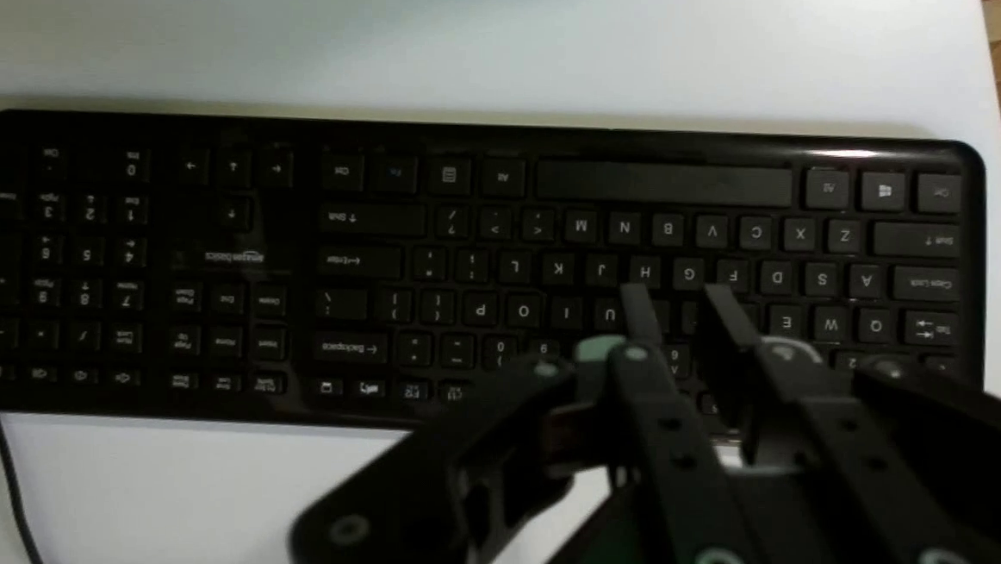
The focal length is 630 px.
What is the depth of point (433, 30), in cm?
29.0
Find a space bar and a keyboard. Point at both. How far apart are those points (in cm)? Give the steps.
Space bar: at (591, 180), depth ≈ 27.5 cm
Keyboard: at (293, 271), depth ≈ 28.1 cm
Difference in the image plane ≈ 13.8 cm
Depth difference = 28.1 - 27.5 = 0.6 cm
Distance = sqrt(difference in the image plane^2 + depth difference^2) = sqrt(13.8^2 + 0.6^2) = 13.8 cm
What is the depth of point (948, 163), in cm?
27.2
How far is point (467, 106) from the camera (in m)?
0.292
